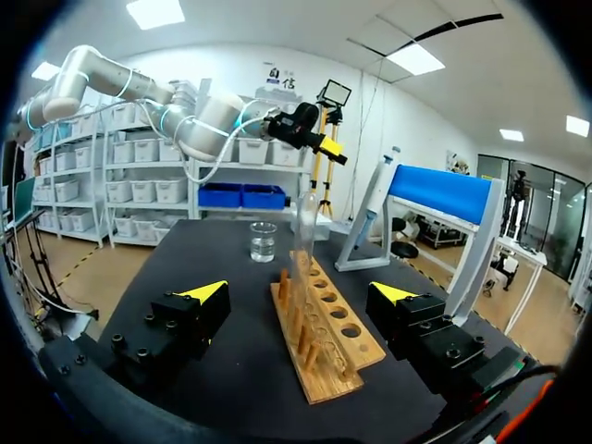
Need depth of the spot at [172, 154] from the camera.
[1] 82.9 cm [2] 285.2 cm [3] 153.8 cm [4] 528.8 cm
[3]
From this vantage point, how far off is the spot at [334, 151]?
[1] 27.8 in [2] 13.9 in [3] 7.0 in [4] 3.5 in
[2]
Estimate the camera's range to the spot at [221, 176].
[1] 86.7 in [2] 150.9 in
[1]
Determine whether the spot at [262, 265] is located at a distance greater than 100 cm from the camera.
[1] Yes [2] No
[2]
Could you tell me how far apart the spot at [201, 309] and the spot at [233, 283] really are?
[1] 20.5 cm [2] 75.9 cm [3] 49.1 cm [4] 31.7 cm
[4]
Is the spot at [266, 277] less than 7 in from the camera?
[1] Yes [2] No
[2]
